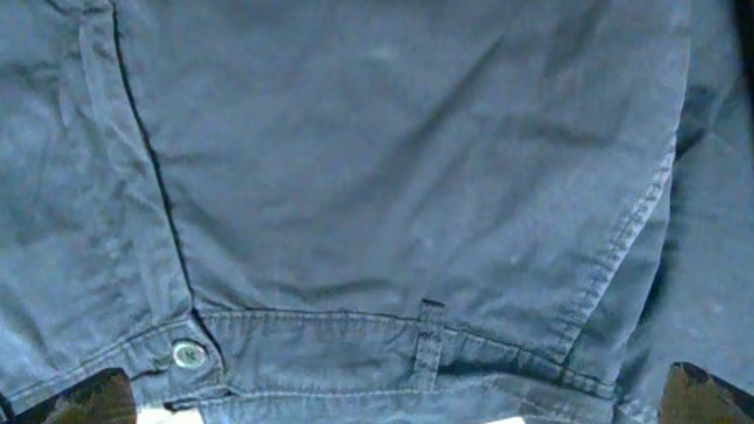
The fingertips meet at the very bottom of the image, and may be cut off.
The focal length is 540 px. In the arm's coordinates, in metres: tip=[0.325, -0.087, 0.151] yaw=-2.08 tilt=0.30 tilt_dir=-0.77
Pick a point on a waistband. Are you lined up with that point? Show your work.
Waistband: at (431, 357)
Where the gripper would land: (368, 251)
Gap right in the image: about 0.029 m
Gap up in the image: about -0.050 m
Image right, in the arm's axes = (cos(yaw), sin(yaw)) = (cos(-2.08), sin(-2.08)) = (-0.487, -0.873)
Image up, in the arm's axes = (-sin(yaw), cos(yaw)) = (0.873, -0.487)
Move = gap right * image right + gap up * image up = 0.029 * (-0.487, -0.873) + (-0.050) * (0.873, -0.487) = (-0.058, -0.001) m
Goal = tip + move = (0.325, -0.087) + (-0.058, -0.001) = (0.267, -0.088) m
Distance to move = sqrt((-0.058)^2 + (-0.001)^2) = 0.058 m
Lined up (within 0.02 m)? 0.058 >= 0.02, so no
